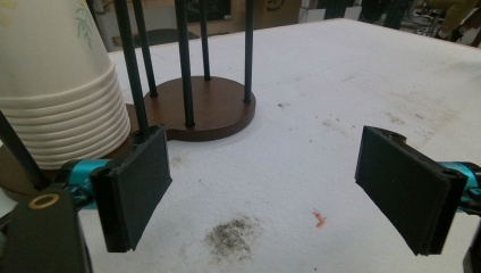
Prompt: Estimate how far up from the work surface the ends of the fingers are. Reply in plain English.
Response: The tips are 2.0 inches up.

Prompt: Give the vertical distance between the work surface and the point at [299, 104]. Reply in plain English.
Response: Its height is 0.0 inches.

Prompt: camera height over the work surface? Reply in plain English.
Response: It's 4.9 inches up.

